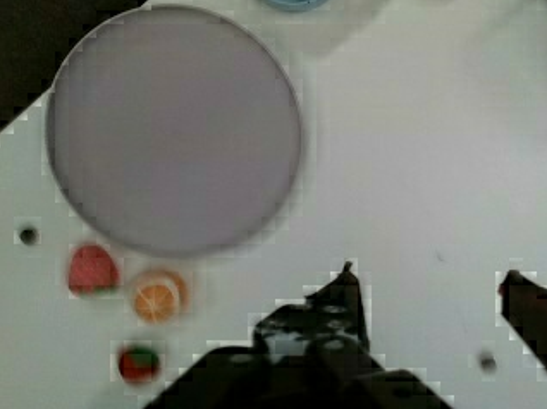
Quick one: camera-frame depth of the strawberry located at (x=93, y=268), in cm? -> 53.0 cm
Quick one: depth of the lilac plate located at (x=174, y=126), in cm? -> 50.2 cm
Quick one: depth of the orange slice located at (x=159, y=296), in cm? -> 52.0 cm
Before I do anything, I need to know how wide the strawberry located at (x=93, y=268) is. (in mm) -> 46 mm
